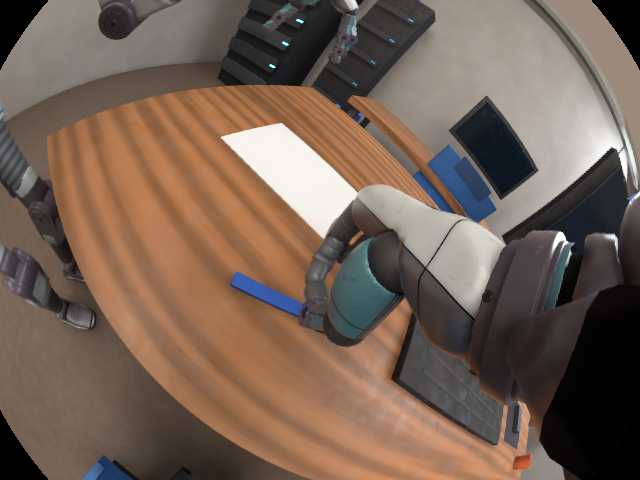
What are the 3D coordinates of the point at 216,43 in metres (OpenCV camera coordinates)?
(-1.307, -2.482, 1.734)

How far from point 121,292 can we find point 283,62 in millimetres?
2057

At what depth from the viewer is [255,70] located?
5.201 ft

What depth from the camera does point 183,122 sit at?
29.9cm

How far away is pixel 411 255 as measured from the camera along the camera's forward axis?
82 millimetres

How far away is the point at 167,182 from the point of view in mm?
236

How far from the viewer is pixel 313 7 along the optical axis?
103.4 cm

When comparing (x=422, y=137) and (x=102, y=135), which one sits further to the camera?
(x=422, y=137)

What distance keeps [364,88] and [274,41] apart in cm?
89.4

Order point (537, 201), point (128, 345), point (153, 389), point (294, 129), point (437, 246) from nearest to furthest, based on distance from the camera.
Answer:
1. point (437, 246)
2. point (128, 345)
3. point (294, 129)
4. point (153, 389)
5. point (537, 201)

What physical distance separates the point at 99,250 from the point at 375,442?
0.413 metres

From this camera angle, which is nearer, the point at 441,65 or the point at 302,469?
the point at 302,469

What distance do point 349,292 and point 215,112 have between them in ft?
1.460

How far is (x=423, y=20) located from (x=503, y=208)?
1907mm

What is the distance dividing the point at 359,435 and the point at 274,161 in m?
0.447

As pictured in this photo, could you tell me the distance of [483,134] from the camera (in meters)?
1.047

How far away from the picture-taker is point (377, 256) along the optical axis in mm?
95

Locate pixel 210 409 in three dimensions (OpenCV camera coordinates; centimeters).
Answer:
(-10.4, 16.1, 14.5)

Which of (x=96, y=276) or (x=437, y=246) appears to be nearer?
(x=437, y=246)

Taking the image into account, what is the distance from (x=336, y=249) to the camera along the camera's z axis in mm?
202

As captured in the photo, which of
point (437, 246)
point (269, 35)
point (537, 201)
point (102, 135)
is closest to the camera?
point (437, 246)

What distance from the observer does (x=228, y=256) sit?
0.792ft

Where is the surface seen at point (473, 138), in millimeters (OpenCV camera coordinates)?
(1031, -681, 1101)
